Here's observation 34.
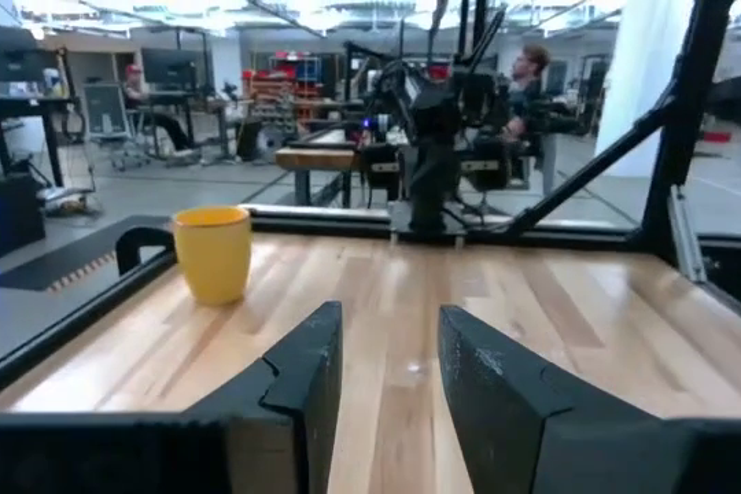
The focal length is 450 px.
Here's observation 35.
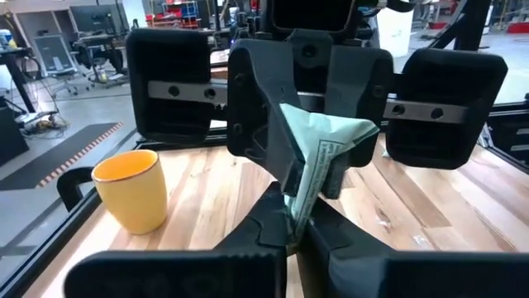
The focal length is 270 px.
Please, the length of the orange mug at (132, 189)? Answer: approx. 12.3 cm
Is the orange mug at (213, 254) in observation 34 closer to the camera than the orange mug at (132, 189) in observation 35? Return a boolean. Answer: false
